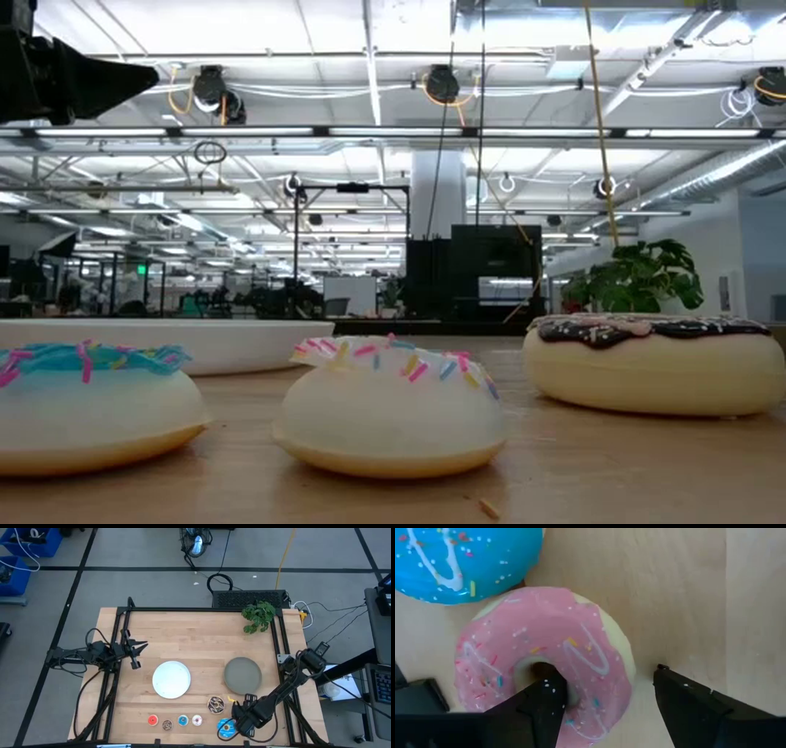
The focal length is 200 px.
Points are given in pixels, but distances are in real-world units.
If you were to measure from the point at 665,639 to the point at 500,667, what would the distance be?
8.1cm

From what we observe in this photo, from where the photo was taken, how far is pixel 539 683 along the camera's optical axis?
8.1cm

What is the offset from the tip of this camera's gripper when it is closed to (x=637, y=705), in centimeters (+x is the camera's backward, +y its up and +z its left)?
(-0.9, -2.1, -1.7)

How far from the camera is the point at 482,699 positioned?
3.55 inches

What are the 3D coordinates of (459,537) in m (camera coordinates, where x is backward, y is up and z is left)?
(-0.065, 0.034, 0.044)

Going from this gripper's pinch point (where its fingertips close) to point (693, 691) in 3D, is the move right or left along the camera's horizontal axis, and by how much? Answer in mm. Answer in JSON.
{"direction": "right", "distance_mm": 28}

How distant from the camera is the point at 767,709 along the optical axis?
0.115 m

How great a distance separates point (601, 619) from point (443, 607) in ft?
0.285

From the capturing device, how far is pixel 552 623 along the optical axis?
0.077 metres

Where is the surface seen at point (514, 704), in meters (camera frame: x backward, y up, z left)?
(-0.064, -0.021, 0.025)

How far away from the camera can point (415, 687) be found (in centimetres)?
11.9

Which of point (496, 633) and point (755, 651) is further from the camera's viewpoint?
point (755, 651)

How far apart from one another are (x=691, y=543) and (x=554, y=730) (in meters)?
0.101

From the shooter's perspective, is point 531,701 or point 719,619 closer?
point 531,701

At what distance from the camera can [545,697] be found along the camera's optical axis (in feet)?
0.230

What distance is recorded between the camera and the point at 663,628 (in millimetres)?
102

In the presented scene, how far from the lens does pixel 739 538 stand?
8.7 cm

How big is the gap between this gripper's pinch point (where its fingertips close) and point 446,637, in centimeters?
9.4

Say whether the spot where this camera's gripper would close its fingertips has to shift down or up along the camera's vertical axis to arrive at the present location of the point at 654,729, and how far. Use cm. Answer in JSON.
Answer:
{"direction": "down", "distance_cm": 3.8}

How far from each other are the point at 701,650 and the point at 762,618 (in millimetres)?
32

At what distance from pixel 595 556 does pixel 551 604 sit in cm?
3.4

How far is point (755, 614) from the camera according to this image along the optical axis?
97mm

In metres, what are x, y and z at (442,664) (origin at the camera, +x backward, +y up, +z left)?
(-0.117, -0.015, 0.089)

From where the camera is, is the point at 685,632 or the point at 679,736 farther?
the point at 685,632

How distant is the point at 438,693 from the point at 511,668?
75 millimetres
